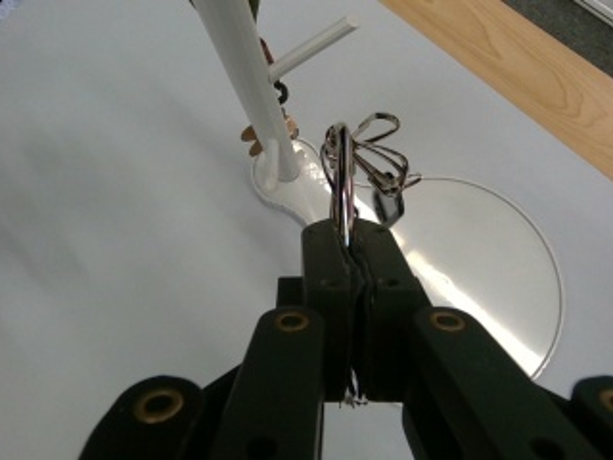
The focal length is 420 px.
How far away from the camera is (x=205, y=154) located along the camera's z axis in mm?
355

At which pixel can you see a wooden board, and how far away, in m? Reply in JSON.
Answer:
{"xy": [556, 87], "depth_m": 0.355}

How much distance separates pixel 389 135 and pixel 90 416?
0.32 metres

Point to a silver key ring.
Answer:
(340, 183)

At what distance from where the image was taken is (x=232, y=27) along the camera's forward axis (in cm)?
16.7

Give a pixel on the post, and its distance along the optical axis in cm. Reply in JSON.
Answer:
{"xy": [242, 79], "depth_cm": 19.9}

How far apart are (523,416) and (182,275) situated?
309 mm

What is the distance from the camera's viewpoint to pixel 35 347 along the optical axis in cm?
33.4

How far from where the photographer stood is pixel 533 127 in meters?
0.33

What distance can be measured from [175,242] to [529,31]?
14.22 inches

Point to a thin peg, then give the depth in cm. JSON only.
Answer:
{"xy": [318, 46], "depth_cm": 19.0}

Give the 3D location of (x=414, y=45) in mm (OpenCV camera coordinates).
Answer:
(93, -159, 357)

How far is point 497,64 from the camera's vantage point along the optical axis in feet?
1.20

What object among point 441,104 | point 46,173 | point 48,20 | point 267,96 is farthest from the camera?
point 48,20

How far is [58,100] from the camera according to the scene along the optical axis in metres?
0.39

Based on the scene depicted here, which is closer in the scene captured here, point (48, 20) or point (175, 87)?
point (175, 87)

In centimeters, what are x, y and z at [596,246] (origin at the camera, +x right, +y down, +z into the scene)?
(21.2, 1.2, 30.2)

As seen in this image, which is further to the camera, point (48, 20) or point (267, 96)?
point (48, 20)

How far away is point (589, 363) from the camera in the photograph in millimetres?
285

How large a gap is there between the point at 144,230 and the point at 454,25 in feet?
1.09

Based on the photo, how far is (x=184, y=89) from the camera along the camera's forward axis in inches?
14.64
